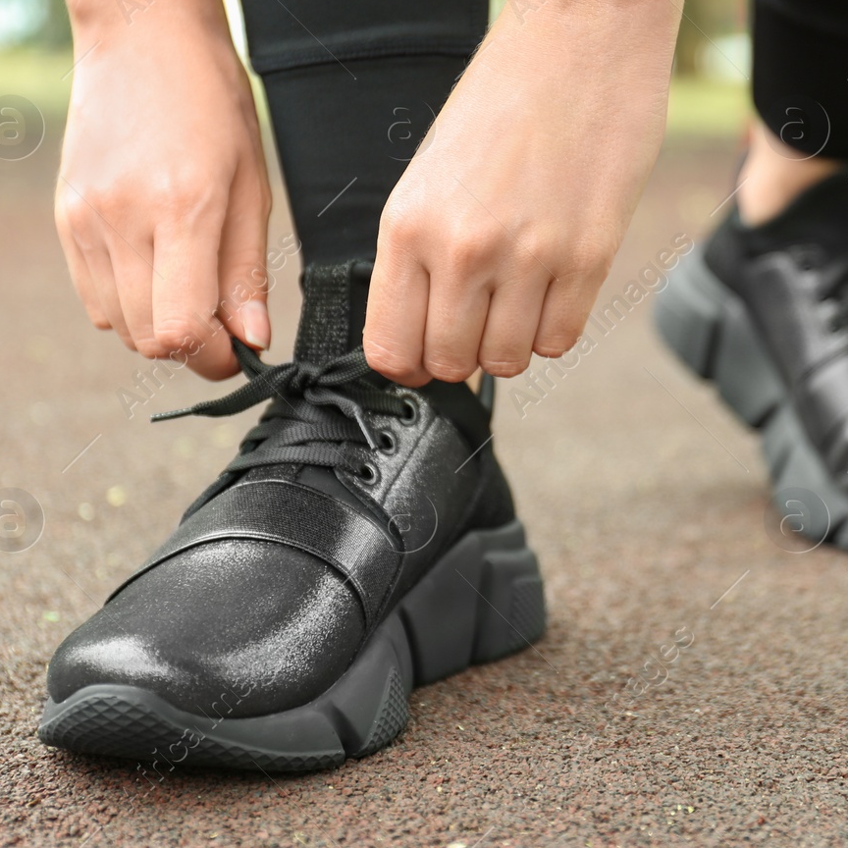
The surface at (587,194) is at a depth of 73.4 cm.
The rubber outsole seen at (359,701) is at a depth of 78.7 cm.
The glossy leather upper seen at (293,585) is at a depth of 78.9 cm.
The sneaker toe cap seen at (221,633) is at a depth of 76.1 cm.
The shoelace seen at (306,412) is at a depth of 85.0 cm.
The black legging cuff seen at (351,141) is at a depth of 85.1 cm.
